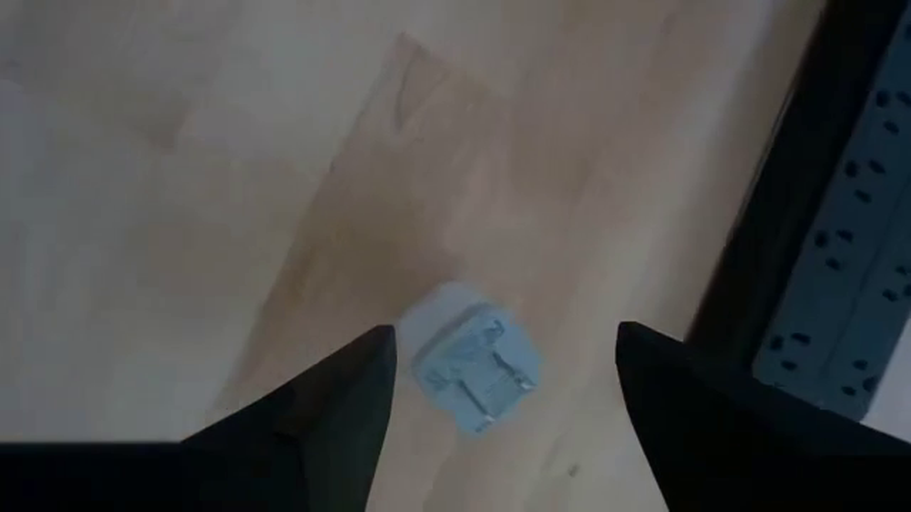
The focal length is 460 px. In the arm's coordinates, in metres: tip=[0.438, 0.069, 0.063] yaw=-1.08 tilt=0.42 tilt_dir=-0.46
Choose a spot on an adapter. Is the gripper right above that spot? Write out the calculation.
Adapter: at (474, 360)
Spot straight below the gripper: (431, 289)
Offset right in the image ≈ 0.003 m
Offset up in the image ≈ -0.015 m
Image right, in the arm's axes = (cos(yaw), sin(yaw)) = (cos(-1.08), sin(-1.08)) = (0.471, -0.882)
Image up, in the arm's axes = (-sin(yaw), cos(yaw)) = (0.882, 0.471)
Move = offset right × image right + offset up × image up = 0.003 × (0.471, -0.882) + (-0.015) × (0.882, 0.471) = (-0.012, -0.010) m
Goal = tip + move = (0.438, 0.069) + (-0.012, -0.010) = (0.426, 0.059) m
Distance to move = √((-0.012)² + (-0.010)²) = 0.016 m
Lined up (within 0.02 m)? 0.016 < 0.02, so yes
